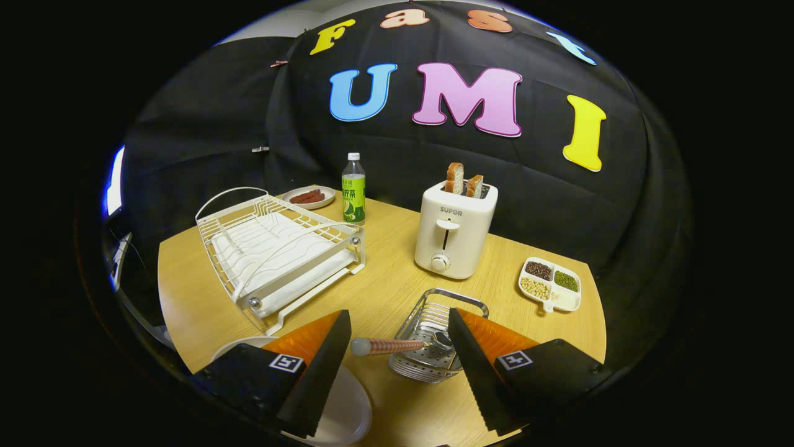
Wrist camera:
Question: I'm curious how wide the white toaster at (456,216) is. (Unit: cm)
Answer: My estimate is 11.6cm.

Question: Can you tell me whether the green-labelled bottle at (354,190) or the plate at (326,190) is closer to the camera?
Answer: The green-labelled bottle is nearer the lens.

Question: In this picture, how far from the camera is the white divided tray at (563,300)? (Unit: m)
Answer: 0.280m.

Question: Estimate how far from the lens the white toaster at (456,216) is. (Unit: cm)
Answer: Somewhere near 30.9cm.

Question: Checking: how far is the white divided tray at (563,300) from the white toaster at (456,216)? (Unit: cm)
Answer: They're about 29.4cm apart.

